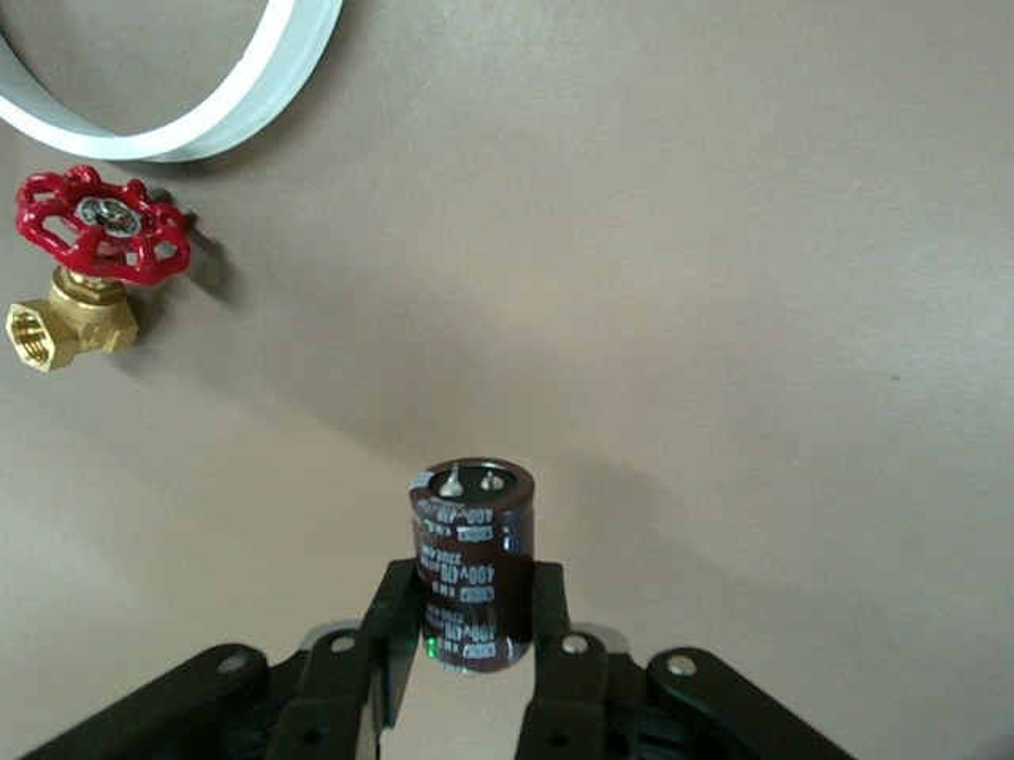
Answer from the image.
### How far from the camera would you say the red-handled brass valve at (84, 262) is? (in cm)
18.9cm.

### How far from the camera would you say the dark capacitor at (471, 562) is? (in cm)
13.9cm.

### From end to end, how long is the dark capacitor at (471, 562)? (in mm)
52mm end to end.

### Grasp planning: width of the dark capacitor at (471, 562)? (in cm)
2.8cm, roughly.

